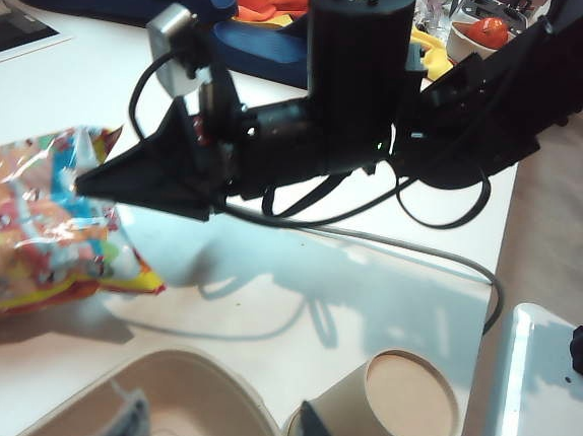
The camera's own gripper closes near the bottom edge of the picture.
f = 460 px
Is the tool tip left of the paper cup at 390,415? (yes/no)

yes

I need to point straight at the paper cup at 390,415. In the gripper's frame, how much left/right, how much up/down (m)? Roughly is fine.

0.07 to the right, 0.11 down

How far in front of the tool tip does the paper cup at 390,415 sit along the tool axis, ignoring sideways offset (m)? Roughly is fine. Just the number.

0.09

